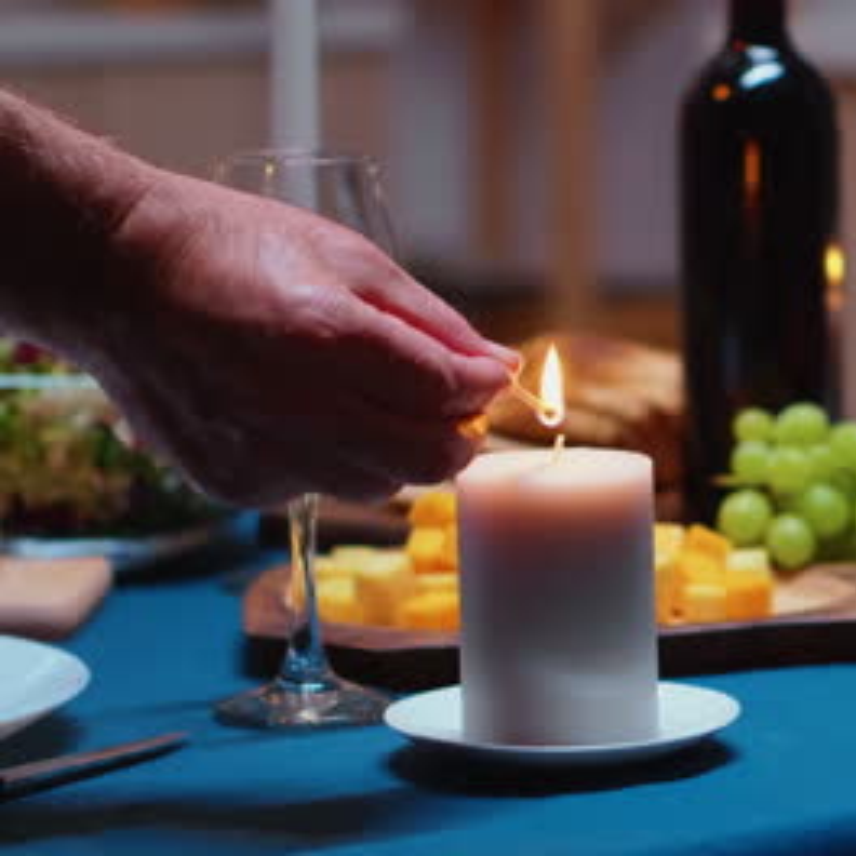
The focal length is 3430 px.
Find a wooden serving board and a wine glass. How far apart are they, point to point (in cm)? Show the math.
Wooden serving board: pixel (808, 630), depth ≈ 135.3 cm
Wine glass: pixel (306, 656), depth ≈ 129.2 cm
Gap in the image plane ≈ 19.0 cm
Depth gap = 135.3 - 129.2 = 6.1 cm
Total distance = sqrt(gap in the image plane^2 + depth gap^2) = sqrt(19.0^2 + 6.1^2) = 20.0 cm
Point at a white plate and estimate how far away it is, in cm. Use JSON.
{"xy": [672, 727], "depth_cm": 119.5}
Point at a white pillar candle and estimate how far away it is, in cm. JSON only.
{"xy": [559, 598], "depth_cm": 117.4}
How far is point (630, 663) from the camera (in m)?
1.184
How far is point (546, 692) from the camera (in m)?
1.174
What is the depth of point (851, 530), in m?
1.555
